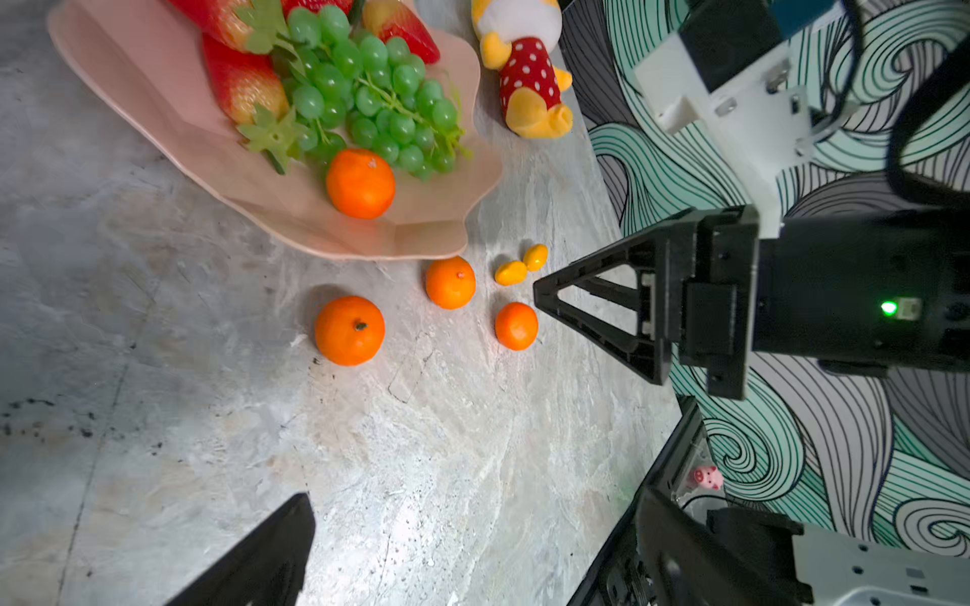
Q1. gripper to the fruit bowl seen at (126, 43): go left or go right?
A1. The answer is left.

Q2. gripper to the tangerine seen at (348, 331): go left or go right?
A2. The answer is left.

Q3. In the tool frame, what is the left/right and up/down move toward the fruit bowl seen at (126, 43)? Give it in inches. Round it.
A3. Move 6 in left and 5 in up.

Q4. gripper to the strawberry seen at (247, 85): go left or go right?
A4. The answer is left.

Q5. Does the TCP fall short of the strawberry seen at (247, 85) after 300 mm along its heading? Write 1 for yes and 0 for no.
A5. 0

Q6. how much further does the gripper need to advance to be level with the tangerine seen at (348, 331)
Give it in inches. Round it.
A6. Estimated 5 in.

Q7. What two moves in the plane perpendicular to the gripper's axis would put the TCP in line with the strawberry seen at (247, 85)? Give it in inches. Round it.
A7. Move the gripper 5 in left and 4 in up.

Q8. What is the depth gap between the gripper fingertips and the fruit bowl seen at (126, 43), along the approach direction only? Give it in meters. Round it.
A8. Around 0.13 m to go.

